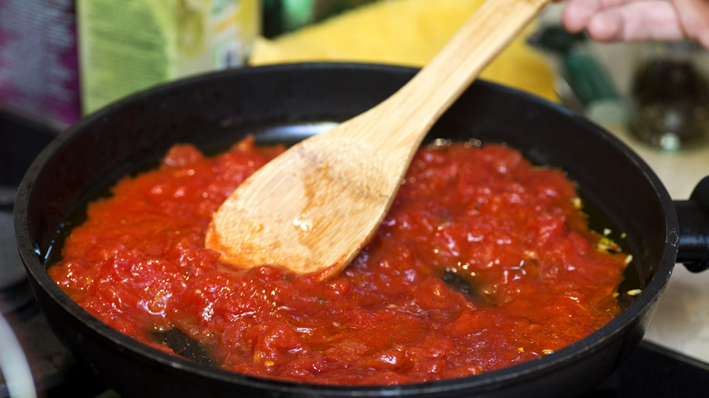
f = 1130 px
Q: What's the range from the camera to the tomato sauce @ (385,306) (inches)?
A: 19.3 inches.
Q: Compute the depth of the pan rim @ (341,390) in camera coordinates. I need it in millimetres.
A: 395 millimetres.
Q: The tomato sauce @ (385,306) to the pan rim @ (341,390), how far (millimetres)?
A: 100 millimetres.
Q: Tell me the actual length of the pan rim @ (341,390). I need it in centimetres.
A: 23.7 centimetres.
